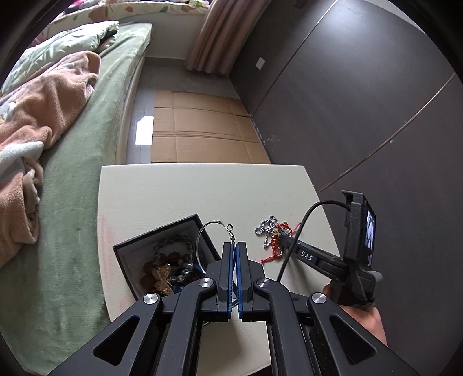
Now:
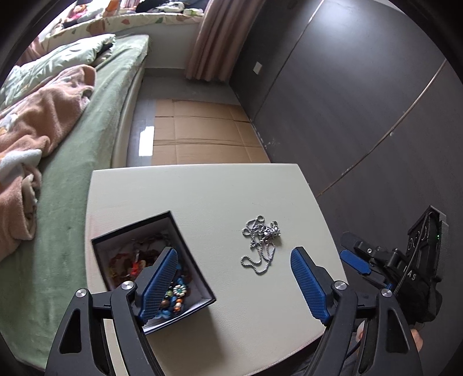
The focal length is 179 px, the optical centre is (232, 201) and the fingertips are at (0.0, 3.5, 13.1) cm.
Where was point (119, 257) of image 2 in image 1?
[140, 261]
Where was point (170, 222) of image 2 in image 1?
[195, 224]
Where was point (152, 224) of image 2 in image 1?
[177, 226]
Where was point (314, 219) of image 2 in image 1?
[320, 221]
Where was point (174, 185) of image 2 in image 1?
[188, 184]
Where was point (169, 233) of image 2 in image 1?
[189, 234]
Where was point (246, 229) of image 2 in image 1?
[258, 228]
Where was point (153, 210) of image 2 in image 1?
[166, 211]
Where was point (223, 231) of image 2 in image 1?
[238, 231]
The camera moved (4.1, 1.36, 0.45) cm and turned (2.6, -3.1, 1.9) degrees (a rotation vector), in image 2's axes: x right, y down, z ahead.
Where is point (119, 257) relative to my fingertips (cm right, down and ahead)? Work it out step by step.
Match in image 1: (140, 261)
Lens distortion: too large to triangulate
Depth by eye ≈ 18.2 cm
Right of the camera ≈ -14.1 cm
Down from the camera ≈ 7.0 cm
Offset = (right, down, depth) − fingertips = (-14.1, 7.0, 18.2) − (0.0, 3.5, 13.1) = (-14.1, 3.5, 5.1) cm
Would closing now pinch that exact spot? no
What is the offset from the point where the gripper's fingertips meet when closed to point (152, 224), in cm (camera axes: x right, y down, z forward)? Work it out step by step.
Match in image 1: (177, 226)
Lens distortion: too large to triangulate
Depth by eye ≈ 19.0 cm
Right of the camera ≈ -9.3 cm
Down from the camera ≈ 2.6 cm
Offset = (right, down, depth) − fingertips = (-9.3, 2.6, 19.0) − (0.0, 3.5, 13.1) = (-9.3, -0.9, 5.9) cm
Would closing now pinch that exact spot? no
